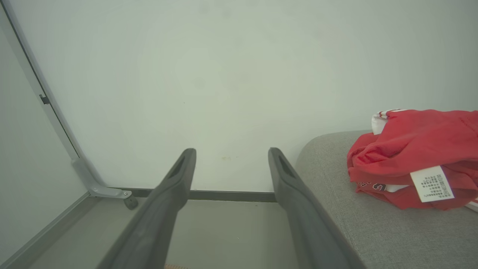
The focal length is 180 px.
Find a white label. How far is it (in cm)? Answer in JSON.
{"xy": [432, 184], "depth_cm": 16.2}
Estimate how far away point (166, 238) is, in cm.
7.1
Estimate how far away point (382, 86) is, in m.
0.459
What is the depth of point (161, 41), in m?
0.497
